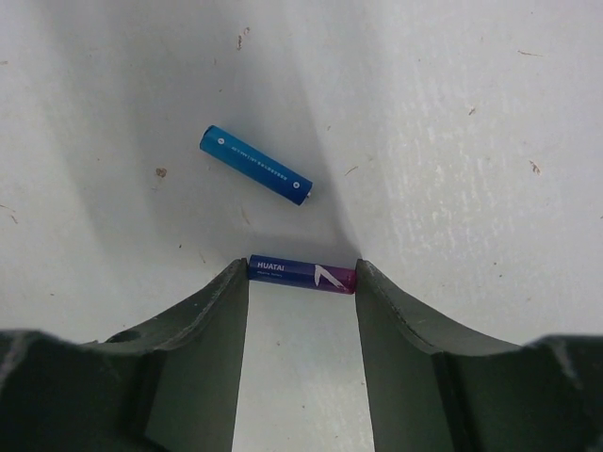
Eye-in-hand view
Along whichever side is longest, how long is the blue battery located at [219, 143]? A rough figure will do. Use a full sentence.
Judging from the image, the blue battery located at [219, 143] is about 4 cm long.
At what distance from the camera does the blue battery located at [219, 143] appear? A rough figure will do. Use a full sentence.
Seen from the camera, the blue battery located at [219, 143] lies at a depth of 13 cm.
